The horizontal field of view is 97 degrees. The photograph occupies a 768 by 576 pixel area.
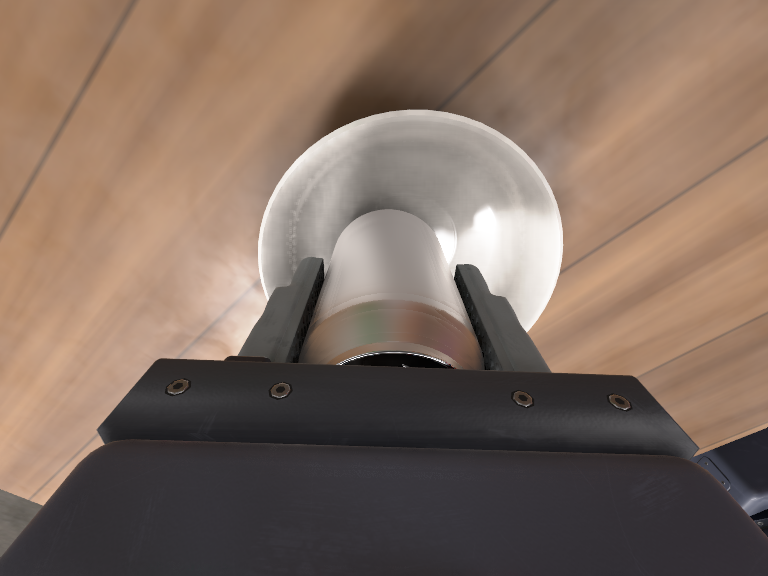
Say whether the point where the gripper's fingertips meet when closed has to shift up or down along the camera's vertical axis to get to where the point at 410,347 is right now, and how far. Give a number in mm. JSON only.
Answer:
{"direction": "down", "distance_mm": 20}

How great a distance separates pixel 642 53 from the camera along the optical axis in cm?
16.5

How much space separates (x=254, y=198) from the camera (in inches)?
7.89

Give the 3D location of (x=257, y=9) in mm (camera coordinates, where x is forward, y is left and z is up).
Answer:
(157, 59, 129)

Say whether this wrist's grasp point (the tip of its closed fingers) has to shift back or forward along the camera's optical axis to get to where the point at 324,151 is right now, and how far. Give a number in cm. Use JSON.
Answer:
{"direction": "back", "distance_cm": 2.1}

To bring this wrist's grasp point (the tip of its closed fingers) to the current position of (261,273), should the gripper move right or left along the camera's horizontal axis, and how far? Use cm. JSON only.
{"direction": "left", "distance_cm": 6.3}

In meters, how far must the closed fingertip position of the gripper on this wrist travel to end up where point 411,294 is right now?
0.063

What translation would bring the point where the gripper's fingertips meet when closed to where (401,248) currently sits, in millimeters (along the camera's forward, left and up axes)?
(-32, -4, 11)

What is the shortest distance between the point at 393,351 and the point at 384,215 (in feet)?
0.318

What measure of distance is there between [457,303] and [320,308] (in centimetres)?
4.6

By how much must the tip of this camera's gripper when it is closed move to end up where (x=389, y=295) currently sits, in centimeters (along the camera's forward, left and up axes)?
(-6.4, 0.1, -0.7)

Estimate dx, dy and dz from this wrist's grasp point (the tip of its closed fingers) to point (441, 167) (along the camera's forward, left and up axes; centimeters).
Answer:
(1.4, -2.8, 5.9)

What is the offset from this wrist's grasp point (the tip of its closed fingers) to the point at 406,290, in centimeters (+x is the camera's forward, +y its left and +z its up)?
(-6.1, -0.4, -0.5)

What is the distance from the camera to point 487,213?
0.190 metres

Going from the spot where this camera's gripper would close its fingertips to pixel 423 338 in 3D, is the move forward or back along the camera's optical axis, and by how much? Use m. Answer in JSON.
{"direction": "back", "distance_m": 0.072}

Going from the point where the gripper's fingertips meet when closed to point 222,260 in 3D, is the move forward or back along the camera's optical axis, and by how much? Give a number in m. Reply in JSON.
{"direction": "forward", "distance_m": 0.057}

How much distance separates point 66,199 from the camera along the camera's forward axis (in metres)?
0.200

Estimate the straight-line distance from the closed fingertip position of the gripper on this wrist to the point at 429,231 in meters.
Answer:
0.032

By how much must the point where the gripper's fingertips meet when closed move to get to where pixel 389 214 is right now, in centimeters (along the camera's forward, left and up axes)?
(0.5, 0.0, 3.2)
